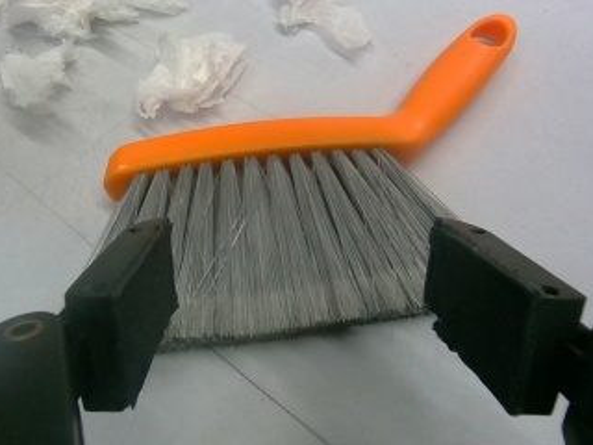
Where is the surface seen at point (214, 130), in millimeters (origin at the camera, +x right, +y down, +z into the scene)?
(-31, -35, 150)

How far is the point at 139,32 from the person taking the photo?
0.663ft

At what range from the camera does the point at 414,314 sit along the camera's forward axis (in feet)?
0.42

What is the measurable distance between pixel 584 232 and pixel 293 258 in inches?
4.51

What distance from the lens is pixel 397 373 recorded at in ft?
0.41

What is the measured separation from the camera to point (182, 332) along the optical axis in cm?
11.6

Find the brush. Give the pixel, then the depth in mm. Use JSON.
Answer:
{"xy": [280, 199], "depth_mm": 140}

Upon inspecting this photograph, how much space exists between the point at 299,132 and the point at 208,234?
0.173ft

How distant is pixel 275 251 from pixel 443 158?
0.291 feet

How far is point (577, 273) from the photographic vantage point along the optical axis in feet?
0.50

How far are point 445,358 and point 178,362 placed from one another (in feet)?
0.27

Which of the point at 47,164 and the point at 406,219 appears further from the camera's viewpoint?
the point at 47,164

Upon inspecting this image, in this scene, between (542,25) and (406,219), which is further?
(542,25)

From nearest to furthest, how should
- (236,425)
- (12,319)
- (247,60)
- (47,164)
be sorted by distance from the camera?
(12,319) < (236,425) < (47,164) < (247,60)

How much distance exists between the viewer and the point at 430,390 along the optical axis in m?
0.12

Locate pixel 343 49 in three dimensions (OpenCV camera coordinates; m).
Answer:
(0.023, -0.088, 0.205)

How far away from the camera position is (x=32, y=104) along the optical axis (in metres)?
0.16

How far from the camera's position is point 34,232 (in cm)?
14.2
